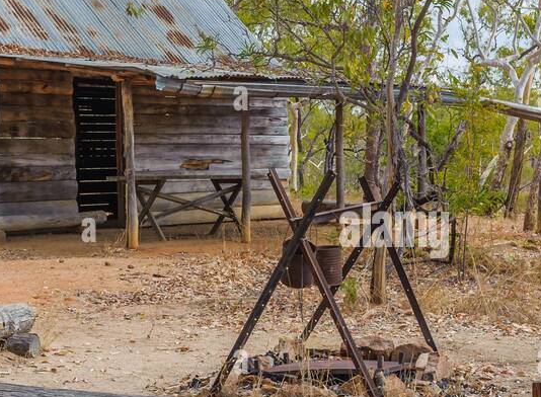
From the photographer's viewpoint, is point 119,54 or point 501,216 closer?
point 119,54

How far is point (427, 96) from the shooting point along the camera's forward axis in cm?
1353

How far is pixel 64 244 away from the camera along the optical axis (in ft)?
57.8

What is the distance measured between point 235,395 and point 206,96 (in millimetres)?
13147

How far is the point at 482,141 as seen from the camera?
1840 cm

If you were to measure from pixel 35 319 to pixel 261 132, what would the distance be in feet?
34.7

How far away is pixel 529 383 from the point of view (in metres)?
8.43

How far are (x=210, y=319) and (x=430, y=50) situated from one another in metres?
4.89

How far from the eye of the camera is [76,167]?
20.0 m

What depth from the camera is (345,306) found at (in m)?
11.4

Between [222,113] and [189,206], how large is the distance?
2394 mm

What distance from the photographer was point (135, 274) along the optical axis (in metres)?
14.4

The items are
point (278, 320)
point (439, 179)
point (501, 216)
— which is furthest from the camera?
point (501, 216)

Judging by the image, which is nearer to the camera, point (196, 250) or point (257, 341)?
point (257, 341)

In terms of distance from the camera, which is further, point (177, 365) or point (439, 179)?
point (439, 179)

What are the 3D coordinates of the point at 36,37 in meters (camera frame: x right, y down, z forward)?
(-3.76, -2.59, 17.95)

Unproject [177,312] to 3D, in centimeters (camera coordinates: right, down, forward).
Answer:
(-102, 127, 1180)

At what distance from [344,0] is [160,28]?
684 centimetres

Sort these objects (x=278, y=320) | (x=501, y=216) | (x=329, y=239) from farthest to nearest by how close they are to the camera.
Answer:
1. (x=501, y=216)
2. (x=329, y=239)
3. (x=278, y=320)

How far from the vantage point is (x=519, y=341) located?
10013 mm

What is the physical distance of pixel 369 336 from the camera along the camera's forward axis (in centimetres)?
983

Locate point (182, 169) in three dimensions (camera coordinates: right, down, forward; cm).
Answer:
(-161, -52, 2003)

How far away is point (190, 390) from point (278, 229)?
12.8 m
